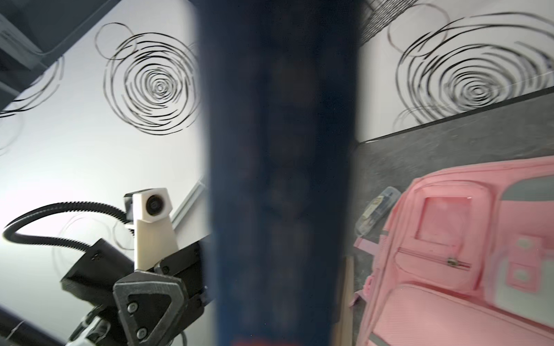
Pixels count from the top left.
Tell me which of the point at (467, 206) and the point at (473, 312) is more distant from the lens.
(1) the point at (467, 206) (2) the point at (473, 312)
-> (1)
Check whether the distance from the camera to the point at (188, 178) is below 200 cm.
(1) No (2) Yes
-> (2)
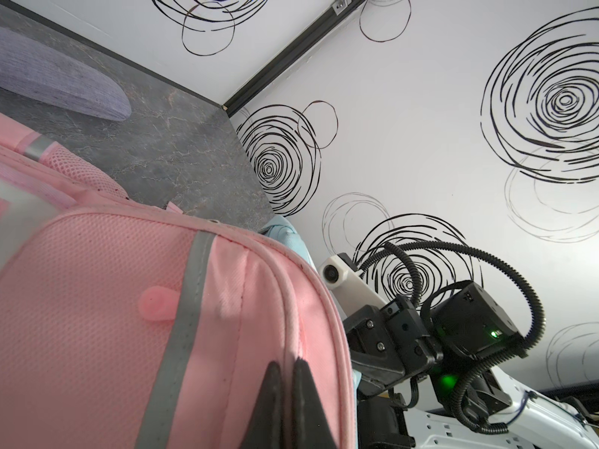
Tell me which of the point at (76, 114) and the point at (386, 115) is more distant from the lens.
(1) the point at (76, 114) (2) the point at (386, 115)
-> (2)
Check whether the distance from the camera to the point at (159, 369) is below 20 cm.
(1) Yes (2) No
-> (1)
